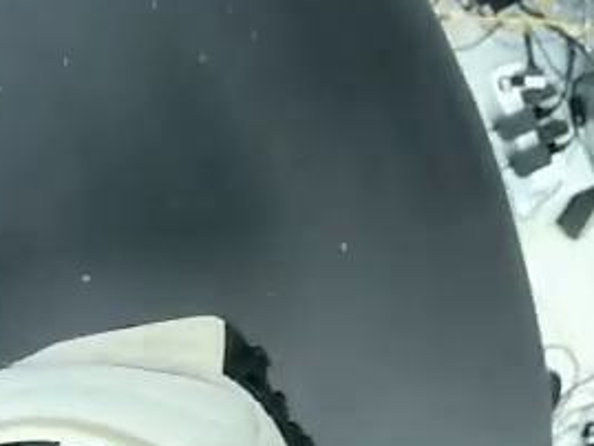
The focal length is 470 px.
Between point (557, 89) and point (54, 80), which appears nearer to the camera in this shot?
point (54, 80)

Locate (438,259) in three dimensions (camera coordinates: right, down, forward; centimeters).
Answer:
(9.0, 2.1, 28.8)

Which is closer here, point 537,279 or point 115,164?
point 115,164

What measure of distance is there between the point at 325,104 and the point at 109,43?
0.130 metres

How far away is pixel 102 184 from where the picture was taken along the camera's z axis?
0.264 metres

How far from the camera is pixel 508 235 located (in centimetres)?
28.7

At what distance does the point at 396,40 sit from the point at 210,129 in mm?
117

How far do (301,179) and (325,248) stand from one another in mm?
45

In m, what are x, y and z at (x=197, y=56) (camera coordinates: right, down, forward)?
(-0.054, -0.097, 0.250)

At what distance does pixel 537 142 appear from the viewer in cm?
87.9

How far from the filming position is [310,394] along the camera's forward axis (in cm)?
30.8

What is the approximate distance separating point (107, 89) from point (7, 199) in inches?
3.78

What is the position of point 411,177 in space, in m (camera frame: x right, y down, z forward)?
(0.068, -0.029, 0.275)

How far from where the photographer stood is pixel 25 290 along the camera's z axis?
0.276 m

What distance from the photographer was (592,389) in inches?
48.66

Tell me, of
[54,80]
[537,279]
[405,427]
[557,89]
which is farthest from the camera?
[537,279]

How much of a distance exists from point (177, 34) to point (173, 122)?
53 millimetres

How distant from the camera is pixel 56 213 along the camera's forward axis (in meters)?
0.265

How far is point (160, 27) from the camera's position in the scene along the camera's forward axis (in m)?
0.244

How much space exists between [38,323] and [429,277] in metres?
0.266

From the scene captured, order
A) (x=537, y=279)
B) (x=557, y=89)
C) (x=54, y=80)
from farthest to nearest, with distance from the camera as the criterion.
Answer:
(x=537, y=279) > (x=557, y=89) > (x=54, y=80)

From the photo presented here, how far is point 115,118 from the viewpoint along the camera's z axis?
10.05 inches

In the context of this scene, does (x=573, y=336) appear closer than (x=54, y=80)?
No
